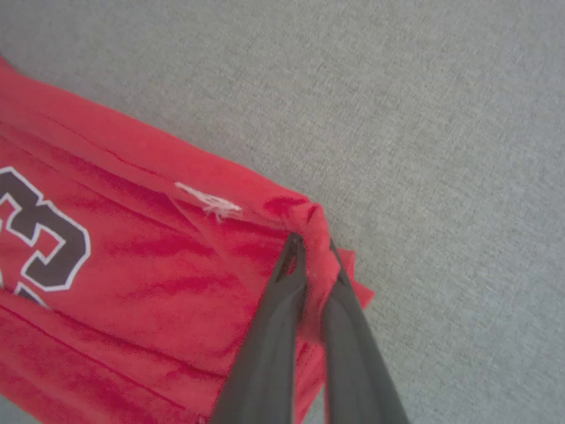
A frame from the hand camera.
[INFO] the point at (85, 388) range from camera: 6 in
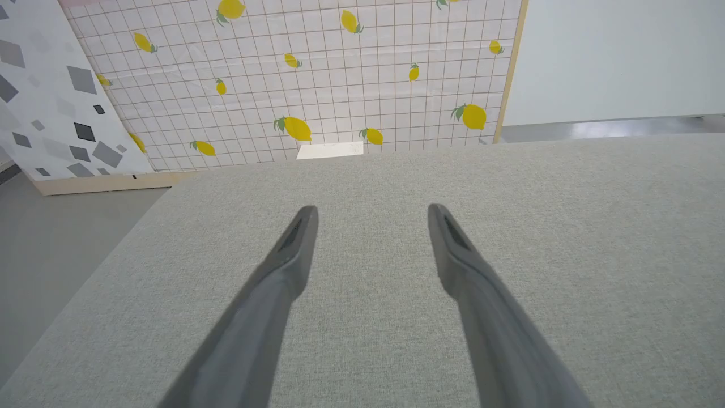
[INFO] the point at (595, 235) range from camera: 10 in
